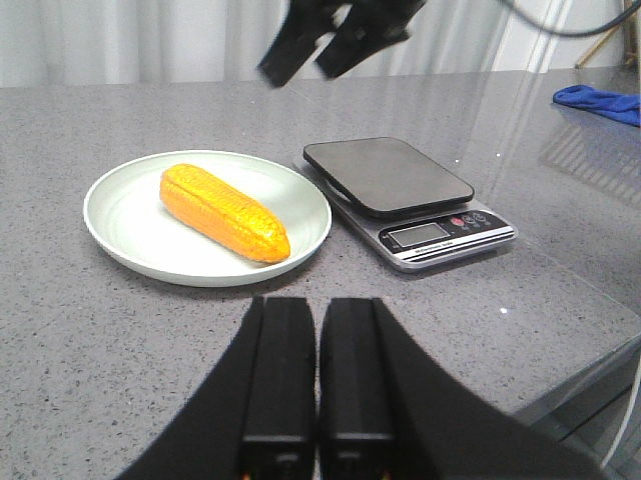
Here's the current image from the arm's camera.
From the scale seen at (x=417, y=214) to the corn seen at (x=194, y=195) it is 197 millimetres.
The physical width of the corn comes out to 44 millimetres.
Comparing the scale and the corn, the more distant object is the scale.
